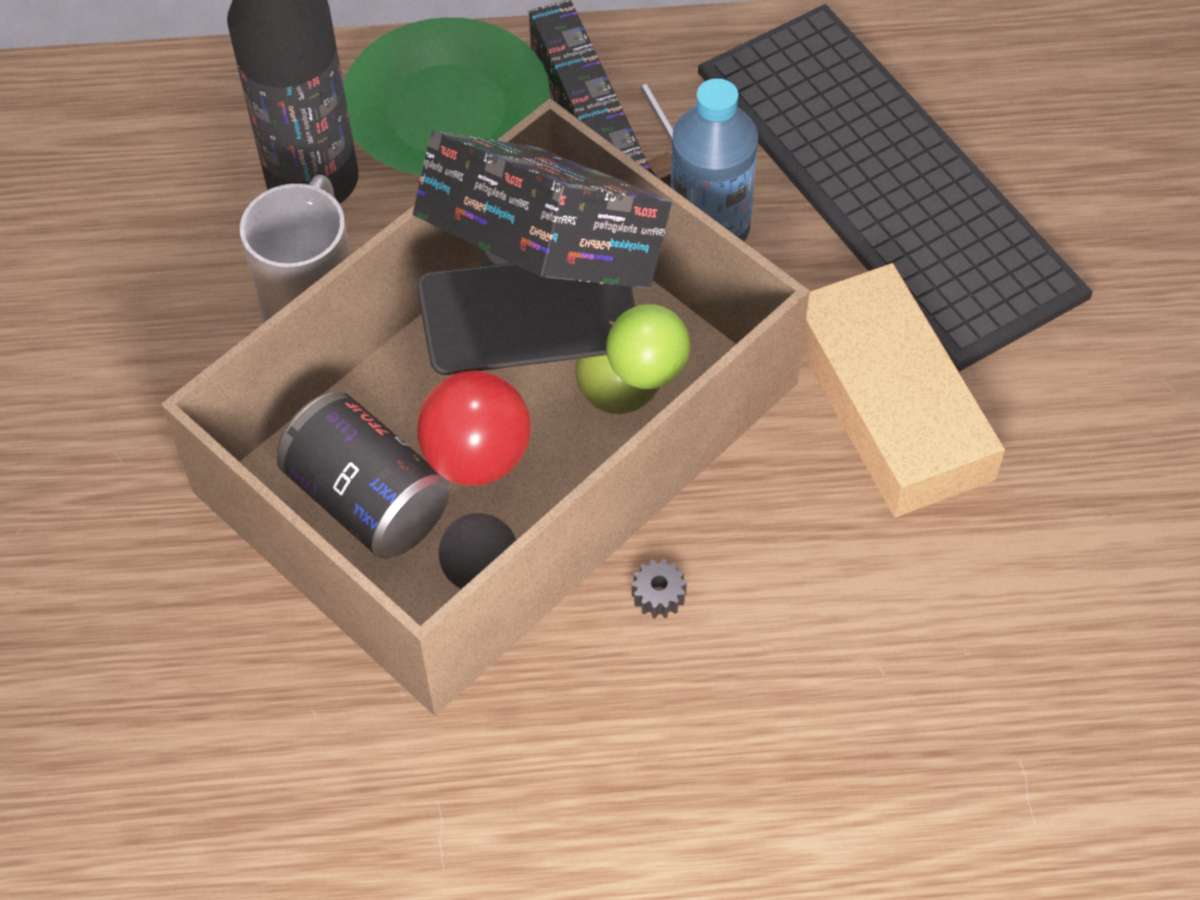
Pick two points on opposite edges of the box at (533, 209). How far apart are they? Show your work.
Real size ≈ 18.7 cm
Edges: (423, 165), (657, 259)
Size in pixels = √((657 - 423)² + (259 - 165)²) = 252 px
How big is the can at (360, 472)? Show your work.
Real size ≈ 12.7 cm
Edges: (296, 414), (428, 533)
Size in pixels = √((428 - 296)² + (533 - 414)²) = 178 px
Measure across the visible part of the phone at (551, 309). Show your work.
Real size ≈ 15.6 cm
Edges: (423, 325), (633, 299)
Size in pixels = √((633 - 423)² + (325 - 299)²) = 212 px
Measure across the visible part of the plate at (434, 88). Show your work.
Real size ≈ 16.5 cm
Edges: (351, 126), (529, 47)
Size in pixels = √((529 - 351)² + (126 - 47)²) = 195 px
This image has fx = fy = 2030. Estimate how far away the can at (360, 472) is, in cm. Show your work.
Distance from the camera = focal length · real size / size in pixels = 2030 · 12.7 / 178 = 144.8 cm
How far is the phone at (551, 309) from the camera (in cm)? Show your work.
Distance from the camera = focal length · real size / size in pixels = 2030 · 15.6 / 212 = 149.4 cm
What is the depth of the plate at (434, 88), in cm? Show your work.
Distance from the camera = focal length · real size / size in pixels = 2030 · 16.5 / 195 = 171.8 cm
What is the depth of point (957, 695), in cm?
140.6
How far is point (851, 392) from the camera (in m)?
1.483
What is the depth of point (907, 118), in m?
1.655
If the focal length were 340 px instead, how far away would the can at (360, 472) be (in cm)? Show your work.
Distance from the camera = focal length · real size / size in pixels = 340 · 12.7 / 178 = 24.3 cm
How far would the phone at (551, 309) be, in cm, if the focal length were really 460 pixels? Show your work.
Distance from the camera = focal length · real size / size in pixels = 460 · 15.6 / 212 = 33.8 cm
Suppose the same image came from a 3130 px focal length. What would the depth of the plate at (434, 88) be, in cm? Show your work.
Distance from the camera = focal length · real size / size in pixels = 3130 · 16.5 / 195 = 264.8 cm
